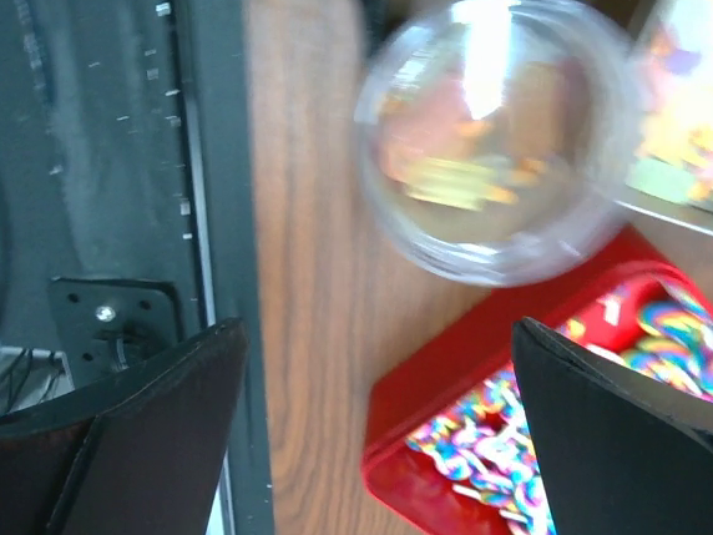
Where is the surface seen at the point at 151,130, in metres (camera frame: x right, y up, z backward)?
(-0.098, 0.065, -0.238)

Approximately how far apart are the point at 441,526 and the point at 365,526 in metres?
0.092

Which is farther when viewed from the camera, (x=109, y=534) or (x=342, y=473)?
(x=342, y=473)

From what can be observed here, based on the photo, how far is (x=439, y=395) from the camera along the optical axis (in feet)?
0.755

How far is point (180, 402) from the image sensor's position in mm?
103

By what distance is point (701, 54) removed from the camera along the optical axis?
0.633ft

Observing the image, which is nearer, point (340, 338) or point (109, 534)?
point (109, 534)

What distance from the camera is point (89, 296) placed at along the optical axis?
276 millimetres

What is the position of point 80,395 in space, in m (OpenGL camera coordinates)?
(-0.049, -0.023, -0.089)

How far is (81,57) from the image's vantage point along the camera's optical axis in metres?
0.224

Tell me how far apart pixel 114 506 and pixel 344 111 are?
7.34 inches

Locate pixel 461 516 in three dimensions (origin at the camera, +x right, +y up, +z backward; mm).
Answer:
(66, -156, -303)

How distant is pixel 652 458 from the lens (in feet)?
0.234

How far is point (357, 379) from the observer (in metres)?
0.296

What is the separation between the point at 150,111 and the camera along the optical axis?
0.768 ft

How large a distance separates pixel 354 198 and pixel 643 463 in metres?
0.188

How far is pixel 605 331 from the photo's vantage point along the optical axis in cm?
25.7

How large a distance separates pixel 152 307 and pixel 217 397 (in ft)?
0.561

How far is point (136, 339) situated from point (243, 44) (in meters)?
0.173

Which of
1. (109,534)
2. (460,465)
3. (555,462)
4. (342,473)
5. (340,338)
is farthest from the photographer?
(342,473)

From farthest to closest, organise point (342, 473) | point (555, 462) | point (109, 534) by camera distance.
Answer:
point (342, 473) → point (555, 462) → point (109, 534)

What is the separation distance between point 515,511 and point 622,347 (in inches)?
5.34

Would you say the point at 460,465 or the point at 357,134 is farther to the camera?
the point at 460,465
